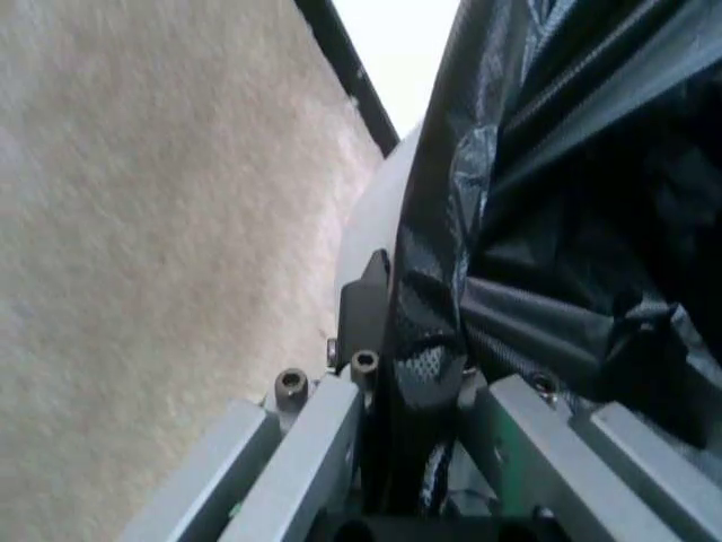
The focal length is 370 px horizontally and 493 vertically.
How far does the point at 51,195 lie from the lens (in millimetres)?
300

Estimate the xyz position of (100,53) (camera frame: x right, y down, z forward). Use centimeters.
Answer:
(-23.2, -14.8, 32.8)

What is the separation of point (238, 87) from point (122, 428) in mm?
317

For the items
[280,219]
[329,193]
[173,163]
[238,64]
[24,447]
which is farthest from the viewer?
[329,193]

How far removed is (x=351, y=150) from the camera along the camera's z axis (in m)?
0.678

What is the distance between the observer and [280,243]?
0.534m

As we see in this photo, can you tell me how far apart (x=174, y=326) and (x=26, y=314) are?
0.127 metres

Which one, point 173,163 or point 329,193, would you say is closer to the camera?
point 173,163

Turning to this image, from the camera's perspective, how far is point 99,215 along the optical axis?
0.331 metres

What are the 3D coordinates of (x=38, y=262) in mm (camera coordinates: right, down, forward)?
(-258, -7, 294)

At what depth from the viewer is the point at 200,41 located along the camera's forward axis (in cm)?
41.3

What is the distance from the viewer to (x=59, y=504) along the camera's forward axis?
1.018 ft

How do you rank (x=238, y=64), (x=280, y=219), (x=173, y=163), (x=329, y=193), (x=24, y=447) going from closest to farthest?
(x=24, y=447)
(x=173, y=163)
(x=238, y=64)
(x=280, y=219)
(x=329, y=193)

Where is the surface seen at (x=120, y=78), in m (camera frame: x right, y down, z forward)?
(-0.224, -0.137, 0.342)

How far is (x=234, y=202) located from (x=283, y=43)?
0.644ft

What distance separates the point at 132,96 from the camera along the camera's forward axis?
353mm

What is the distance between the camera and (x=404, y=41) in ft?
1.799

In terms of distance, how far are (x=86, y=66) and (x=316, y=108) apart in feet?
1.069

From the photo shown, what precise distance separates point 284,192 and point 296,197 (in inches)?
1.00

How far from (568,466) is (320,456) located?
4.5 cm

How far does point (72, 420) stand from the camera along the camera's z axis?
1.039 feet

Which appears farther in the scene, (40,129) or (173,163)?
(173,163)

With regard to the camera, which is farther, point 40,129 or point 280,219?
point 280,219
